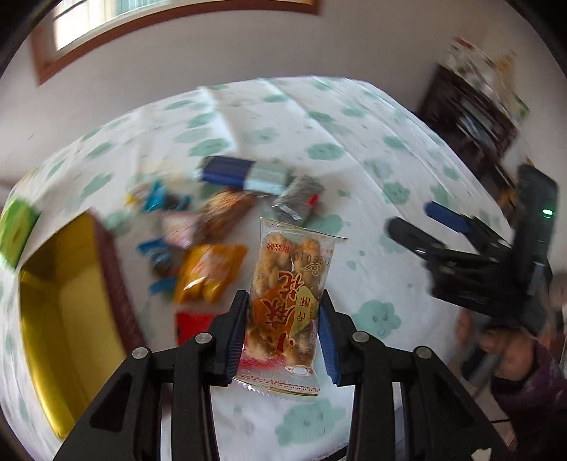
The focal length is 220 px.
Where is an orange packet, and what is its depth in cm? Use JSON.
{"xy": [207, 271], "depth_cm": 18.1}
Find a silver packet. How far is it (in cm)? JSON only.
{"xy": [299, 200], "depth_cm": 24.4}
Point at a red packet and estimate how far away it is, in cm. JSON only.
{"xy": [193, 325], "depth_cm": 17.8}
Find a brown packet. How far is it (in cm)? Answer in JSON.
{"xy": [223, 215], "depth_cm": 22.6}
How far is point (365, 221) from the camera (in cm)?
26.9
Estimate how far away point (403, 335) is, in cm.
20.1
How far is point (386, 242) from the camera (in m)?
0.257
